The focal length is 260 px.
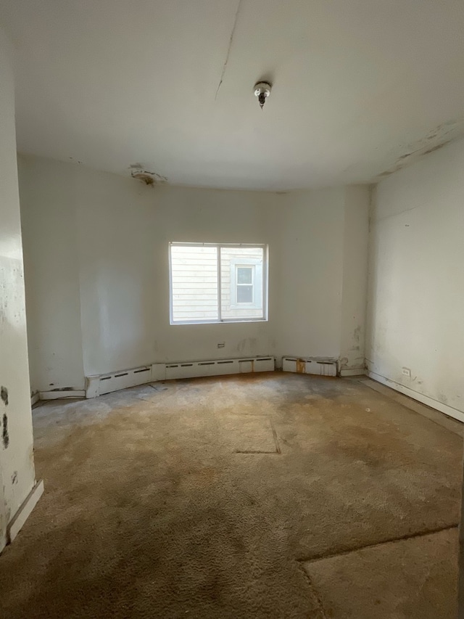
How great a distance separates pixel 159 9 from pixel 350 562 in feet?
9.04

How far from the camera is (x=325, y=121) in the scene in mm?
2109

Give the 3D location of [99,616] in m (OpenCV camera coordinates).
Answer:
(-0.51, 1.18, 1.00)

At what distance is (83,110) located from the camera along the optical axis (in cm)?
196

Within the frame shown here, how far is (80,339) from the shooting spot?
2992mm

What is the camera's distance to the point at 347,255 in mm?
3625

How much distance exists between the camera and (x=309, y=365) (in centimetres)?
385

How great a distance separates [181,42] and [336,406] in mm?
3178

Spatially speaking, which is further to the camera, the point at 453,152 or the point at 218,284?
the point at 218,284

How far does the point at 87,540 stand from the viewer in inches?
51.5

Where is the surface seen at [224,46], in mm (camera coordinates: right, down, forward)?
(-43, -1467, 1451)

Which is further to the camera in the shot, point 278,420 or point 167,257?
point 167,257

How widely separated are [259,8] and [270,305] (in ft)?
9.94

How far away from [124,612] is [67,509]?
0.73 metres

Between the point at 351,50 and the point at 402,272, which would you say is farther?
the point at 402,272

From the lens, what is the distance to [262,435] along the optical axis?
7.44 feet

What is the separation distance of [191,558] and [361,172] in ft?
12.5

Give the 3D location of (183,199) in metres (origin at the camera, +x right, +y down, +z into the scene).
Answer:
(-0.66, -1.51, 3.55)

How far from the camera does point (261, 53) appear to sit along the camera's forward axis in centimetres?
149

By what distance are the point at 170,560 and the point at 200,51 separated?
8.70 feet

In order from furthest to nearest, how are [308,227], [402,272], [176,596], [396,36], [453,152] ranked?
1. [308,227]
2. [402,272]
3. [453,152]
4. [396,36]
5. [176,596]

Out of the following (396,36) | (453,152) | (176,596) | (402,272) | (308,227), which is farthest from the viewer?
(308,227)

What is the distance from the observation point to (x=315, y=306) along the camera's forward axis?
12.5ft
